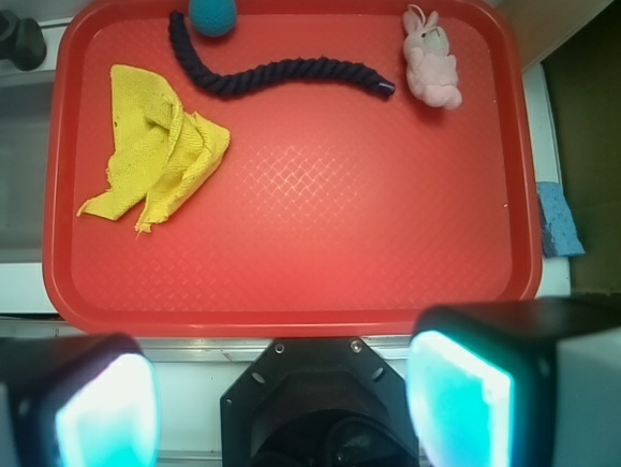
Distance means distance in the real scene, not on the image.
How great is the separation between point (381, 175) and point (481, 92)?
0.412 ft

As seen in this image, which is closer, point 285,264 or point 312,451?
point 312,451

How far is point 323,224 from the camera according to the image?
302mm

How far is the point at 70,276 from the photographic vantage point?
0.280m

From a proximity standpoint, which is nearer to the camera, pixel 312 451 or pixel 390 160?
pixel 312 451

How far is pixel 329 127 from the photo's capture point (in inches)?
12.24

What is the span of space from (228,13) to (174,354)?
0.962ft

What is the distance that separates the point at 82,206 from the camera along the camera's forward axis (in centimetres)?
28.4

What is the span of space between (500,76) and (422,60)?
0.089m

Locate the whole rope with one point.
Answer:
(280, 74)

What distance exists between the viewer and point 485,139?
1.057ft

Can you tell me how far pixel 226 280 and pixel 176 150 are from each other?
11.2cm

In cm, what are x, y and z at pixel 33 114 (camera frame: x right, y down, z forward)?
(-25.5, -11.1, 29.4)

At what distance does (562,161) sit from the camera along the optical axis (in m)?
0.334

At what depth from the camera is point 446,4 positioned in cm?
32.2

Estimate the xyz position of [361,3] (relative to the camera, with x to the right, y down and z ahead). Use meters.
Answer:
(0.048, -0.211, 0.319)

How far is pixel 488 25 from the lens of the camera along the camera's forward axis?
325 mm
